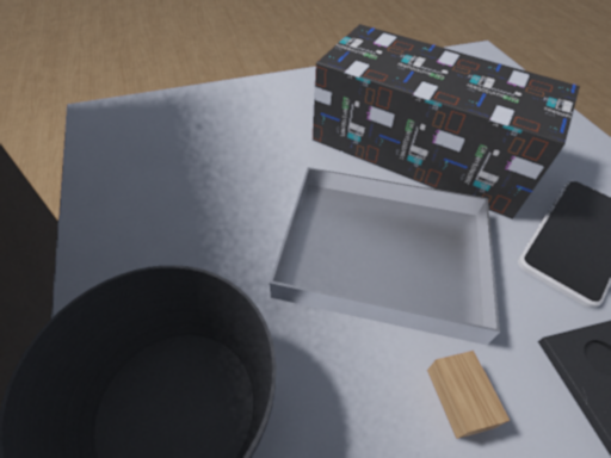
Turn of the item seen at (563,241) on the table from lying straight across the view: 49°
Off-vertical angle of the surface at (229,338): 20°
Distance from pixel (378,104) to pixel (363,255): 0.145m
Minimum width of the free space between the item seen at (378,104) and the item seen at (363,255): 0.012m
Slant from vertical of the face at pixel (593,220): 90°
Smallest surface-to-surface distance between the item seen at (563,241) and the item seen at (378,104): 0.022m
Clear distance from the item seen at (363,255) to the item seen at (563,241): 0.032m
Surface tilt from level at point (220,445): 0°
